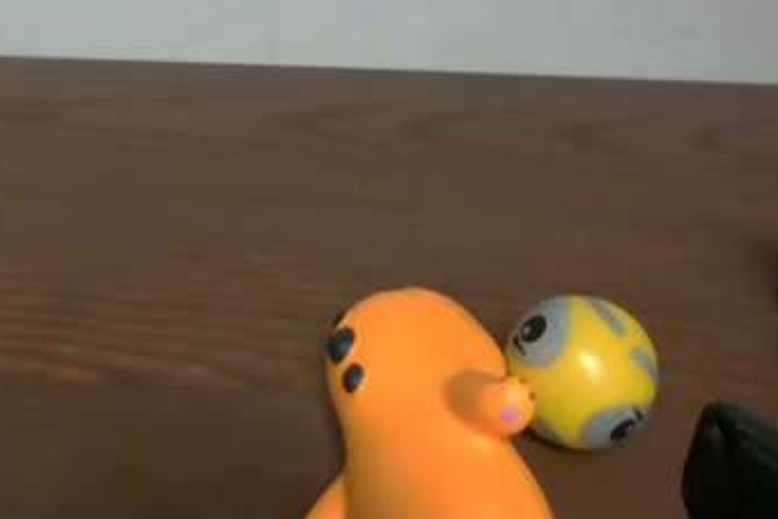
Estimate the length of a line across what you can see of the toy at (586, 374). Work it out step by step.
Actual size ≈ 5.8 cm
Opposite edges: (555, 298), (615, 442)
Size in pixels = √((615 - 555)² + (442 - 298)²) = 156 px
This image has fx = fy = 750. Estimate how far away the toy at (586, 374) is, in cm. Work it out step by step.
Distance = focal length · actual size / size in pixels = 750 · 5.8 / 156 = 27.9 cm
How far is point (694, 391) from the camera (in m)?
0.325
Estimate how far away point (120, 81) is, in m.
0.578
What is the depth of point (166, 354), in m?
0.334
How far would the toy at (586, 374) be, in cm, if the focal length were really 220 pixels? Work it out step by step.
Distance = focal length · actual size / size in pixels = 220 · 5.8 / 156 = 8.2 cm
